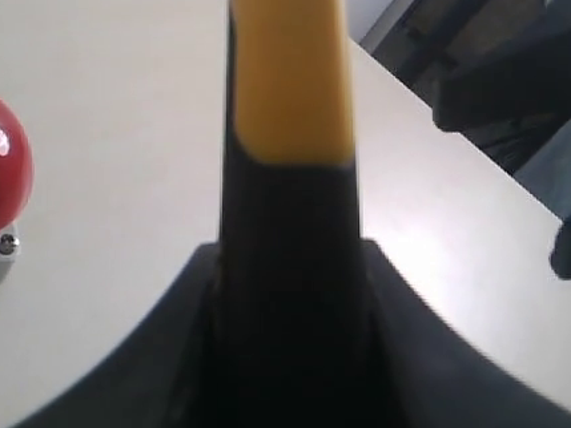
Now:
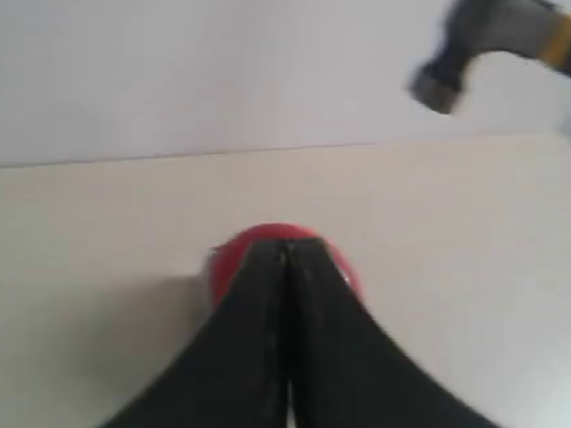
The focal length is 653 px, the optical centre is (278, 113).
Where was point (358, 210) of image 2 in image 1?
[55, 73]
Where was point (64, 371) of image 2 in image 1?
out of view
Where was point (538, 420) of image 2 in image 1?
hidden
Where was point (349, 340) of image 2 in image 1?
on the gripper
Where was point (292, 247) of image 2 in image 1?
on the gripper
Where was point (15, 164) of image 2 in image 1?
out of view
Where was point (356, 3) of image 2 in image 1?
out of view
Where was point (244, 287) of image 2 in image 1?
on the gripper
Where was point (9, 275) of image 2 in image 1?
out of view
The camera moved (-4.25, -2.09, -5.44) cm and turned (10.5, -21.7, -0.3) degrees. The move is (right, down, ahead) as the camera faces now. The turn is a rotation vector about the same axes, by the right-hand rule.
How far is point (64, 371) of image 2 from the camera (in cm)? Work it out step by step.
Same point in image 1: out of view, so can't triangulate
Estimated depth ≈ 32.1 cm
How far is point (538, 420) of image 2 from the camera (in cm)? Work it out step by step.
Same point in image 1: hidden, so can't triangulate
Estimated depth ≈ 43.3 cm
